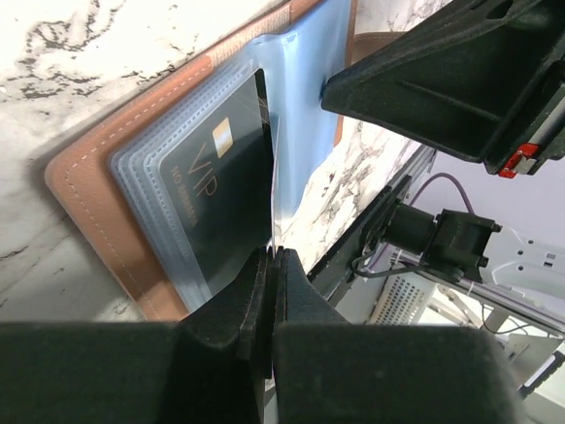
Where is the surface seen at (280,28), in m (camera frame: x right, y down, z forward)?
(-0.001, -0.070, 0.145)

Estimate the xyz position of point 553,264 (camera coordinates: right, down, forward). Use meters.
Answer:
(0.302, 0.058, 0.410)

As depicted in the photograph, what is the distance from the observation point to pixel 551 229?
2.314 ft

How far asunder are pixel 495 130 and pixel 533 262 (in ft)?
1.091

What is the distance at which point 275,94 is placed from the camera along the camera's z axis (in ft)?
0.472

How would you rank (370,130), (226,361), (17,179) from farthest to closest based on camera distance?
1. (370,130)
2. (17,179)
3. (226,361)

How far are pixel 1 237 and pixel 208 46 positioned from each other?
3.03 inches

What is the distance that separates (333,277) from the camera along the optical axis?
428 millimetres

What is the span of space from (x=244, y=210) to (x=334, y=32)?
0.298ft

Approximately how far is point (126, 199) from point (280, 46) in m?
0.074

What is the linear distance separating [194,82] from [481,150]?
13.4 centimetres

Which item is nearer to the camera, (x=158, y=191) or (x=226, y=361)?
(x=226, y=361)

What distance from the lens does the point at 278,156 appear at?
0.539ft

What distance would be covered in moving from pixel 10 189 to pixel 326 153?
163mm

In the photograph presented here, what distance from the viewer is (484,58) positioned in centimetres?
15.1

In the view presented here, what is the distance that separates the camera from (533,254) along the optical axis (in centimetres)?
42.5

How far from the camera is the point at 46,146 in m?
0.088

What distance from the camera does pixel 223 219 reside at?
140 mm

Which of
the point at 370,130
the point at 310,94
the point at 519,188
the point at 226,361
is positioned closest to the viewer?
the point at 226,361

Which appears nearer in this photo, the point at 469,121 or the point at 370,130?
the point at 469,121

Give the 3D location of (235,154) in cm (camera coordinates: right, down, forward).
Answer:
(-1.6, -2.0, 13.1)

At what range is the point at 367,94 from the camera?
175 millimetres
